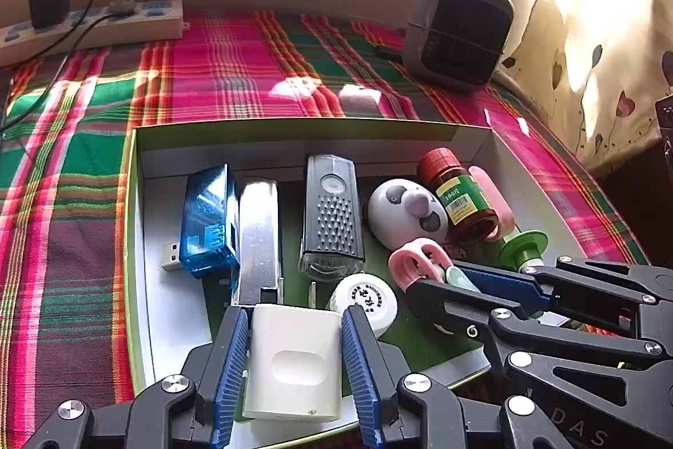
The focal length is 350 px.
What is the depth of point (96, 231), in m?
0.156
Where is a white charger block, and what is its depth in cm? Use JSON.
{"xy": [296, 366], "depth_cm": 10.7}
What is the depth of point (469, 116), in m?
0.320
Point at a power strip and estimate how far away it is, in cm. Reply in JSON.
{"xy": [76, 30], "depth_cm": 26.6}
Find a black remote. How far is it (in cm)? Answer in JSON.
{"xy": [331, 213], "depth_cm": 15.8}
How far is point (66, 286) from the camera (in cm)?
13.5
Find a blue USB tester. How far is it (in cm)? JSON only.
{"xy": [210, 219], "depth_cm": 14.7}
